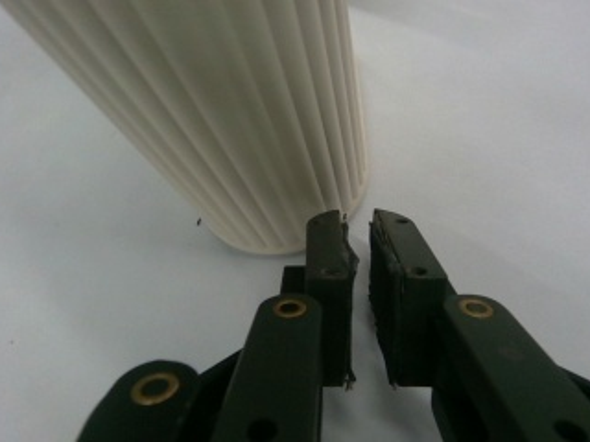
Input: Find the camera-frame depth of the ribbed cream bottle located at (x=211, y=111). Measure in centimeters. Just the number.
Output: 6.3
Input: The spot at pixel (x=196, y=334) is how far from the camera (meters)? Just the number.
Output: 0.117
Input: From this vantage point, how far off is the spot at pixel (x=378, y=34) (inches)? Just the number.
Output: 6.0
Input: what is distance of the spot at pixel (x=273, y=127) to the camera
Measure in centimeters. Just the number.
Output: 6.9
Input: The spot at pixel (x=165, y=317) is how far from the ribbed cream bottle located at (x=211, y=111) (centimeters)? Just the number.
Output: 7.8
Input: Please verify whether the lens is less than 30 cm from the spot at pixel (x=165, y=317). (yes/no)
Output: yes
